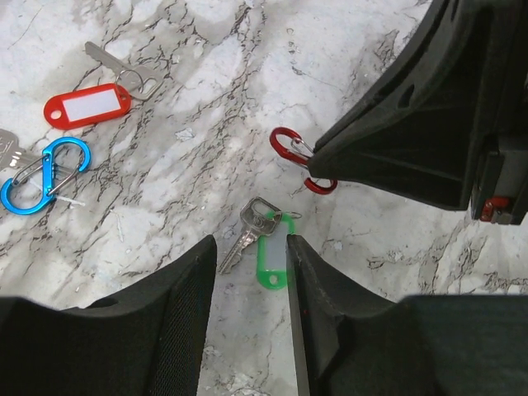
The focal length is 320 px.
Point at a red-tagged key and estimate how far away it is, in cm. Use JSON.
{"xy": [88, 106], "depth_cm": 19.3}
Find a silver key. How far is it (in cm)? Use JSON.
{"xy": [134, 80], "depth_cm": 20.5}
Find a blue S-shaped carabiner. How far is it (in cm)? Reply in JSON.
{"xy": [48, 153], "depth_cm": 17.6}
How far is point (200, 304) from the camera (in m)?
0.114
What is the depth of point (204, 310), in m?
0.121
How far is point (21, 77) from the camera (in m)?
0.190
